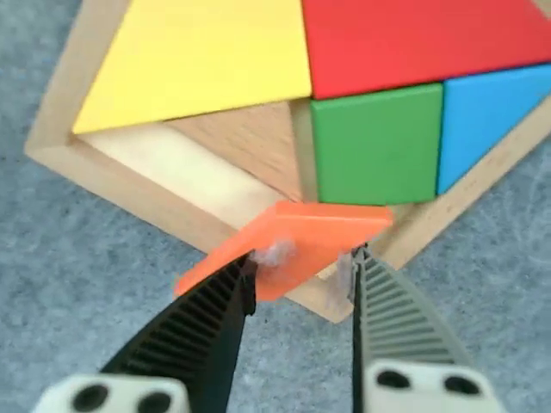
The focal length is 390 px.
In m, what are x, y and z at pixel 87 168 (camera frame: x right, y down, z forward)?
(-0.050, -0.011, 0.104)

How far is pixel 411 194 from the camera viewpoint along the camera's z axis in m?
0.11

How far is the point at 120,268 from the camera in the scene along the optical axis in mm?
126

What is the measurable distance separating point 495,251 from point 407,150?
0.180 ft

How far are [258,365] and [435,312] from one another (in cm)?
8.4

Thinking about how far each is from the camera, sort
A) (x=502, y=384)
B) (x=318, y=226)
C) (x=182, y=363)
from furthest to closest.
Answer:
1. (x=502, y=384)
2. (x=318, y=226)
3. (x=182, y=363)

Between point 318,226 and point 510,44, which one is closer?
point 510,44

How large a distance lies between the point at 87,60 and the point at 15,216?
0.06 m

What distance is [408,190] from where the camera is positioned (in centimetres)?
10.6

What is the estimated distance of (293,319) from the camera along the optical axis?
0.461 ft

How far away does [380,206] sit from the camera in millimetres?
110

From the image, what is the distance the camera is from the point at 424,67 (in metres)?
0.09

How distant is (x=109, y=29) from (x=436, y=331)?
9.8 cm

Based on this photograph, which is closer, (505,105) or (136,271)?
(505,105)

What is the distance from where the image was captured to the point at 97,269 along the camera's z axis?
126mm

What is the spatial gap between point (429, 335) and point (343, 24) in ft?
0.23

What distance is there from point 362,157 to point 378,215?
0.02m

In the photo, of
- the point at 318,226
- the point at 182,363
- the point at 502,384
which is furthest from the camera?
the point at 502,384

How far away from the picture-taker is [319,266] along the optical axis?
0.12 meters

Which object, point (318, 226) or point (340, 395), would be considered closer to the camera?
point (318, 226)

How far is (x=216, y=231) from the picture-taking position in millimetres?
117

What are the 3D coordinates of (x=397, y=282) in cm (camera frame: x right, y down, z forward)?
(3.2, 2.0, 10.3)

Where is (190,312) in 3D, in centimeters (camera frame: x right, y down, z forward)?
(-2.2, 2.7, 9.9)
